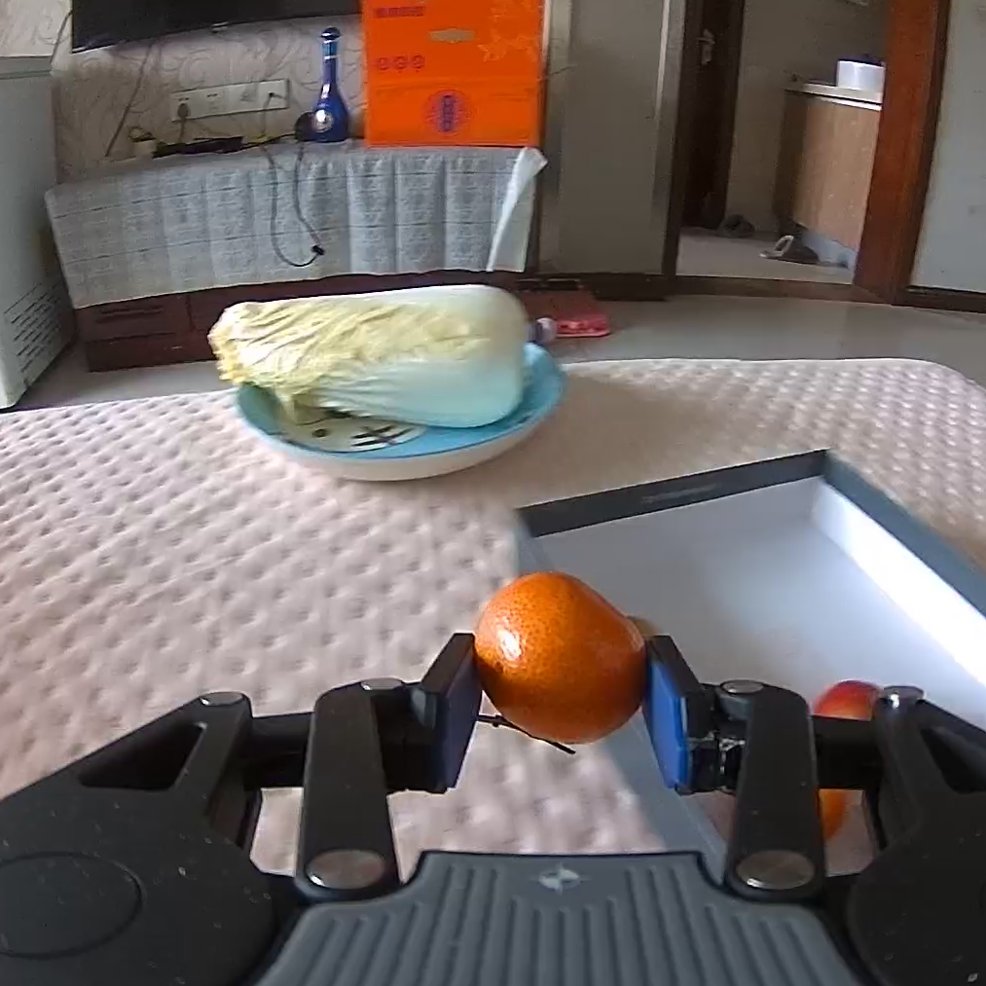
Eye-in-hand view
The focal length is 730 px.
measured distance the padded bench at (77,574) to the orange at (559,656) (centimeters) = 30
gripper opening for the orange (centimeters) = 4
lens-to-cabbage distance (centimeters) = 40
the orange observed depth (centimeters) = 13
